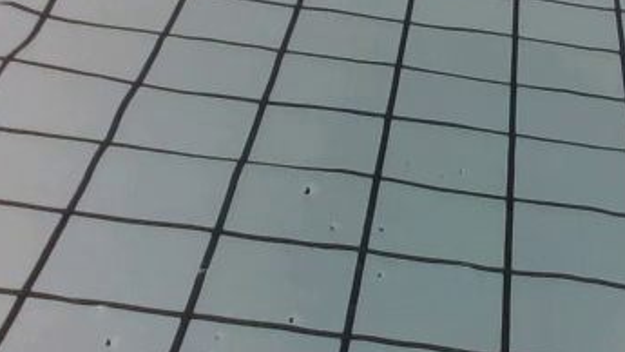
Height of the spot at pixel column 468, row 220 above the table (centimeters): 0.0
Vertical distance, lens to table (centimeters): 29.1
